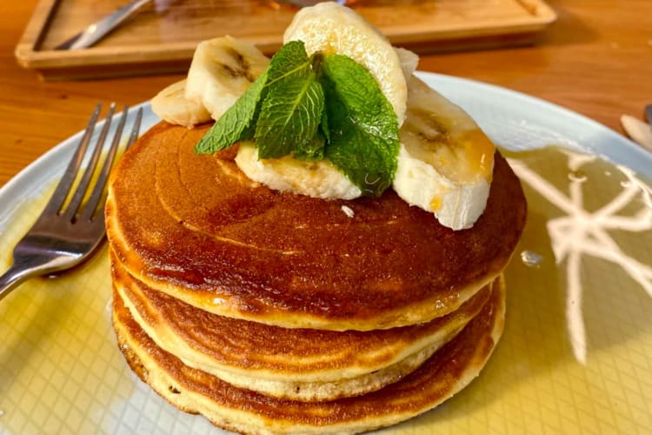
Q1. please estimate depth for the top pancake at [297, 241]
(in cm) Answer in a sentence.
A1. The top pancake at [297, 241] sits 21.8 cm from the camera.

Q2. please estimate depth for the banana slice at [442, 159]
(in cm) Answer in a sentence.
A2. The banana slice at [442, 159] sits 22.9 cm from the camera.

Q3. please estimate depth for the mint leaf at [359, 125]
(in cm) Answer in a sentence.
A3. The mint leaf at [359, 125] sits 22.6 cm from the camera.

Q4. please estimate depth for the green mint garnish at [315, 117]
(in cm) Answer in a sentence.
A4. The green mint garnish at [315, 117] sits 22.0 cm from the camera.

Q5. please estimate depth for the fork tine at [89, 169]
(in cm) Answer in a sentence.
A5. The fork tine at [89, 169] sits 28.9 cm from the camera.

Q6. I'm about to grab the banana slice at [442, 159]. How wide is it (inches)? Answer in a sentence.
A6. Width-wise, the banana slice at [442, 159] comes in at 1.1 in.

